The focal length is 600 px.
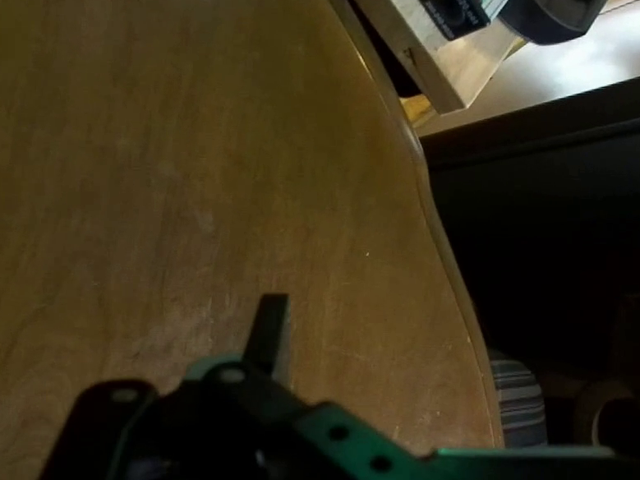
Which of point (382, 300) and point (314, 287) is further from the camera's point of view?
point (382, 300)

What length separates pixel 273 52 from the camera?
1.045 ft

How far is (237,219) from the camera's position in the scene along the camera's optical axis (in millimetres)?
303

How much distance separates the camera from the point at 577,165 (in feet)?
2.90

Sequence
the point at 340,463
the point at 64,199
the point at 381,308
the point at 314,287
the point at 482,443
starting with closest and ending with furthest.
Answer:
the point at 340,463, the point at 64,199, the point at 314,287, the point at 381,308, the point at 482,443

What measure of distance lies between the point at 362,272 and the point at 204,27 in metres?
0.15

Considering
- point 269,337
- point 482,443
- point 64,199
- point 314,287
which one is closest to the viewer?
point 269,337

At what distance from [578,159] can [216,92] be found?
0.72 meters

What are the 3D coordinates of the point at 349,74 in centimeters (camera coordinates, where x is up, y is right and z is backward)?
(9.4, 1.7, -34.3)

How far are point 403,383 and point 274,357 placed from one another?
0.24m

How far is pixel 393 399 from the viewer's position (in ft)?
1.14

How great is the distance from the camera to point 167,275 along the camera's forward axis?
0.929 ft

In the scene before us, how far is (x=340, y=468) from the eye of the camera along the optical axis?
0.08 metres

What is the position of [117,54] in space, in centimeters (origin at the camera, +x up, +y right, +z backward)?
(8.4, -9.1, -27.7)

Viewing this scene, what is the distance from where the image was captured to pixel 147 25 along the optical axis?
28.5 centimetres

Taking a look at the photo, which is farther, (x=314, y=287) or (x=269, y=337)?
(x=314, y=287)

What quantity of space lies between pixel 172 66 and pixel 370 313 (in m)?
0.17

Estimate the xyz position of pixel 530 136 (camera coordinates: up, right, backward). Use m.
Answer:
(0.158, 0.322, -0.920)

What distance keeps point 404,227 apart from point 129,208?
160 millimetres

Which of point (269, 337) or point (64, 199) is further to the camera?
point (64, 199)

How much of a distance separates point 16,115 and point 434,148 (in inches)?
35.85

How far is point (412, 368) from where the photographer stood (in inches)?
14.01

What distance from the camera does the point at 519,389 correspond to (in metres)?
0.85
